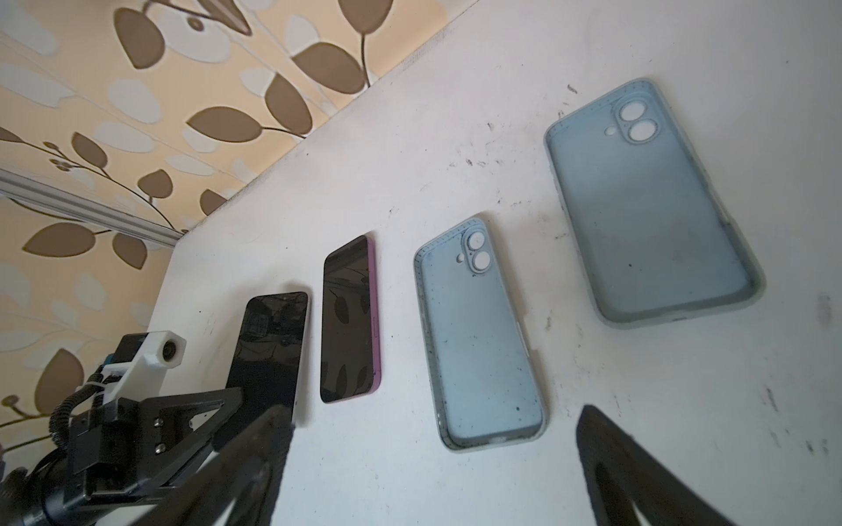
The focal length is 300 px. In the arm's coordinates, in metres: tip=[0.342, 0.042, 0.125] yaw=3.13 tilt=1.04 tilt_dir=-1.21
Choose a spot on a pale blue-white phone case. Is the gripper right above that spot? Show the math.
Pale blue-white phone case: pixel (487, 397)
Going straight down, the gripper lands at: (527, 419)
Error right in the image ≈ -0.025 m
Error up in the image ≈ 0.013 m
Image right, in the arm's axes = (cos(yaw), sin(yaw)) = (cos(3.13), sin(3.13)) = (-1.000, 0.012)
Image up, in the arm's axes = (-sin(yaw), cos(yaw)) = (-0.012, -1.000)
Move = error right × image right + error up × image up = -0.025 × (-1.000, 0.012) + 0.013 × (-0.012, -1.000) = (0.025, -0.013) m
Goal = tip + move = (0.342, 0.042) + (0.025, -0.013) = (0.367, 0.029) m
Distance to move = √(0.025² + (-0.013)²) = 0.028 m
Lined up (within 0.02 m)? 0.028 ≥ 0.02, so no
